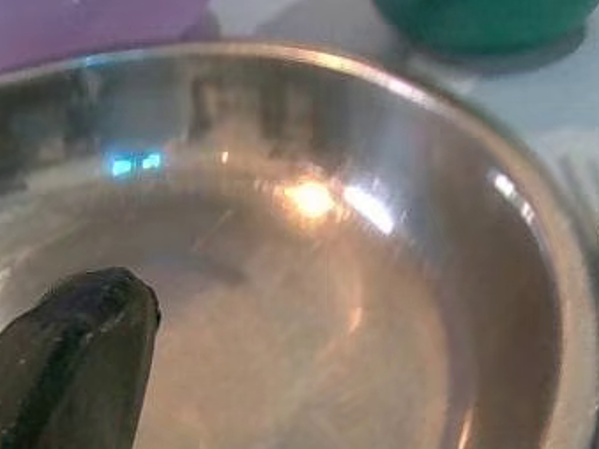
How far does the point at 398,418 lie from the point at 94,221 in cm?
9.4

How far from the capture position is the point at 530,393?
0.343ft

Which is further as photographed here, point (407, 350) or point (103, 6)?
point (103, 6)

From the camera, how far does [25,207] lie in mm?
183

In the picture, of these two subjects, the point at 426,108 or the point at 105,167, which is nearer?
the point at 426,108

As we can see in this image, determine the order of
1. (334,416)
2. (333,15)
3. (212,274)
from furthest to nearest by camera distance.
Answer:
(333,15) → (212,274) → (334,416)

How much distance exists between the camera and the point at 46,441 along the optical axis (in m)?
0.07

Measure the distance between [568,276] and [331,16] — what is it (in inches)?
6.57

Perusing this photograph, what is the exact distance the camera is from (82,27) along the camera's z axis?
182mm

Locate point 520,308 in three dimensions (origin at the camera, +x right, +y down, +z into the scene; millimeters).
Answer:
(37, 14, 117)

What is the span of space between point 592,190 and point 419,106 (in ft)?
0.15

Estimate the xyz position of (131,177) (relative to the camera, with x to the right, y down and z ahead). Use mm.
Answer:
(-43, -12, 184)

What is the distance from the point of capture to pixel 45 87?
0.18m

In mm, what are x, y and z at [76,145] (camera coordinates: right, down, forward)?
(-56, -20, 183)

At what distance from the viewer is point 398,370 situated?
134mm

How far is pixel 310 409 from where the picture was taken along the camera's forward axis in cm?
13.1

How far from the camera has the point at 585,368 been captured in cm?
9.5

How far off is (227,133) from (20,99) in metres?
0.05

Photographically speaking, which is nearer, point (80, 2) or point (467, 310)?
point (467, 310)

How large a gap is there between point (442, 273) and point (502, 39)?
0.09 metres

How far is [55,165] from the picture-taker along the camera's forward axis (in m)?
0.18

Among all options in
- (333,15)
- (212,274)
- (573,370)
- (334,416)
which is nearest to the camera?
(573,370)

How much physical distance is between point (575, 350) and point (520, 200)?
3.5 centimetres
